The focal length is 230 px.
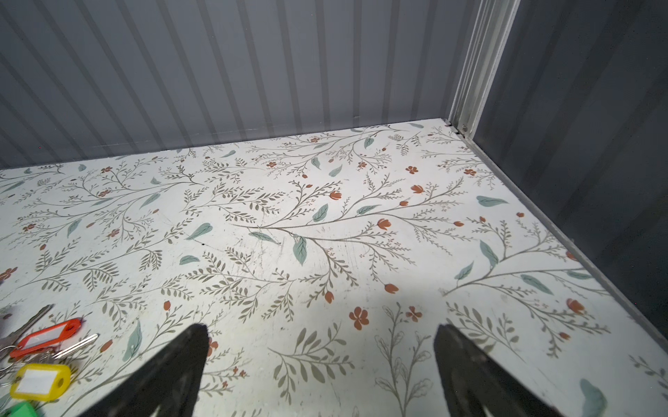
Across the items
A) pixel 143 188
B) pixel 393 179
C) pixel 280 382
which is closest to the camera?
pixel 280 382

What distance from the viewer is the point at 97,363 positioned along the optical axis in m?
0.194

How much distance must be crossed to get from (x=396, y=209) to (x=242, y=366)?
0.213 m

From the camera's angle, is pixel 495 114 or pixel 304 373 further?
pixel 495 114

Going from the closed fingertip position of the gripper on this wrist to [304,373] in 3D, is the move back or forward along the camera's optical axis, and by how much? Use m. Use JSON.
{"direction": "forward", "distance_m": 0.081}

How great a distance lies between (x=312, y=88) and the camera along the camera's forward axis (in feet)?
1.372

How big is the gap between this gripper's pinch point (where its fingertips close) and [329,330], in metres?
0.112

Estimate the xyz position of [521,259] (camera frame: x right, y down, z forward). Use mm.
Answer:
(190, 50, 222)

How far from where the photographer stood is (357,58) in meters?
0.389

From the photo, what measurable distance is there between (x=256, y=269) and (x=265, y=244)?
0.029 m

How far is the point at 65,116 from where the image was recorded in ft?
1.422

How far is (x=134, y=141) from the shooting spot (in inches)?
18.55

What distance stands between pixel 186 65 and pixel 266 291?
0.377 meters

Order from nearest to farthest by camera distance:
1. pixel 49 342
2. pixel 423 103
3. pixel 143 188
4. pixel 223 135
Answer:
pixel 49 342
pixel 143 188
pixel 423 103
pixel 223 135

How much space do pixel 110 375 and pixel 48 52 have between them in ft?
1.568

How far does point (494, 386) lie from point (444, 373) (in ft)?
0.100

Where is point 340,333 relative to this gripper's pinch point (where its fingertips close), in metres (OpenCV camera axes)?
(0.016, 0.050, 0.098)

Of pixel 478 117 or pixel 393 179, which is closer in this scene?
pixel 393 179

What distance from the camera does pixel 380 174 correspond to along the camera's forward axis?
0.332m

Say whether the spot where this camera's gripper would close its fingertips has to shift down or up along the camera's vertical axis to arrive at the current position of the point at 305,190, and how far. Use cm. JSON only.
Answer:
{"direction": "up", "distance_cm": 6.7}

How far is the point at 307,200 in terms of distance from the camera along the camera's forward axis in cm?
30.9

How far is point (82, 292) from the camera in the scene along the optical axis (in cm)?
24.2

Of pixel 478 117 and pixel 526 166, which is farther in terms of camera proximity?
pixel 478 117

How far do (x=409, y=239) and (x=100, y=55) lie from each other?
0.532 meters

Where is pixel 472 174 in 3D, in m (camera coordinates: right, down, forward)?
(0.202, -0.035, 0.313)

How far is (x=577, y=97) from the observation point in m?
0.257

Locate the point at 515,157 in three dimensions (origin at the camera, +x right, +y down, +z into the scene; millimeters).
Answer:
(288, -63, 346)
